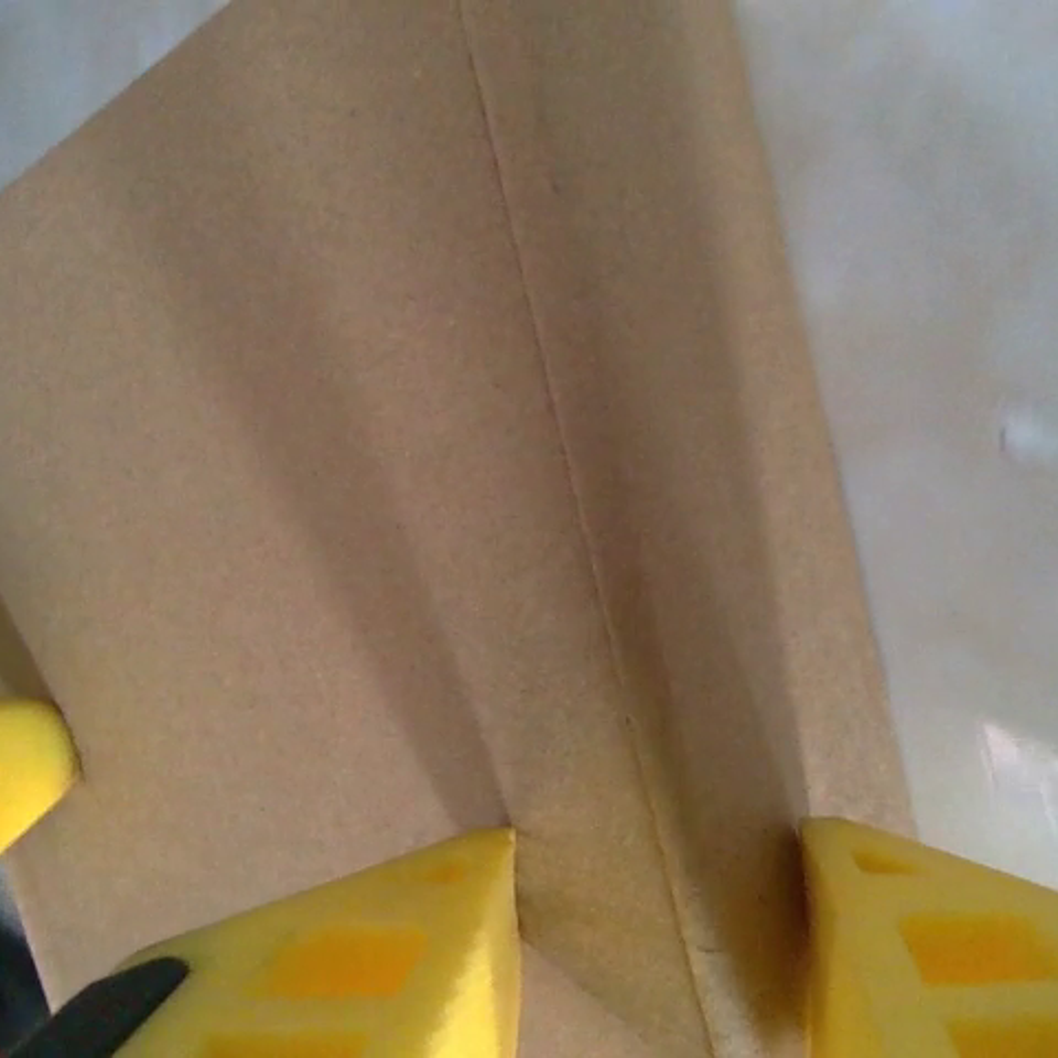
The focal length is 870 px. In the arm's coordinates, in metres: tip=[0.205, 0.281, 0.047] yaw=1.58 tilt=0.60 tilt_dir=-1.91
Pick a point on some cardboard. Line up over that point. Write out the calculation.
Cardboard: pixel (386, 468)
Going straight down, the gripper lands at: (649, 866)
Error right in the image ≈ -0.033 m
Error up in the image ≈ 0.040 m
Image right, in the arm's axes = (cos(yaw), sin(yaw)) = (cos(1.58), sin(1.58)) = (-0.009, 1.000)
Image up, in the arm's axes = (-sin(yaw), cos(yaw)) = (-1.000, -0.009)
Move = error right × image right + error up × image up = -0.033 × (-0.009, 1.000) + 0.040 × (-1.000, -0.009) = (-0.040, -0.033) m
New position = tip + move = (0.205, 0.281) + (-0.040, -0.033) = (0.165, 0.248) m
Length of the move = √((-0.040)² + (-0.033)²) = 0.052 m
Lined up before the move (within 0.02 m)? 0.052 ≥ 0.02, so no
